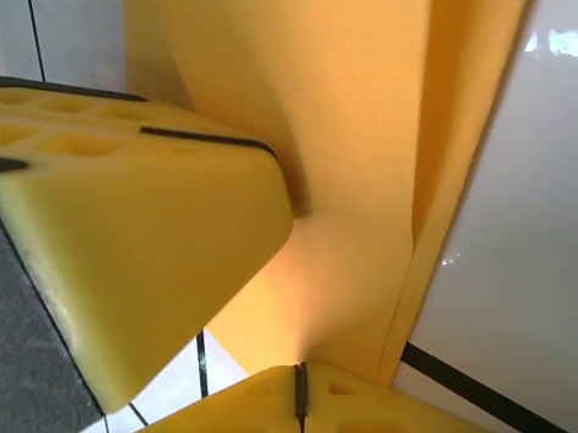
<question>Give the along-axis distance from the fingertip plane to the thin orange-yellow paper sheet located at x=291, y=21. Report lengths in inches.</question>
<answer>0.4 inches</answer>
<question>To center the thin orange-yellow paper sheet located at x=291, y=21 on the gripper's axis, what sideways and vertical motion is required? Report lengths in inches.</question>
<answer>left by 0.1 inches, then up by 2.6 inches</answer>
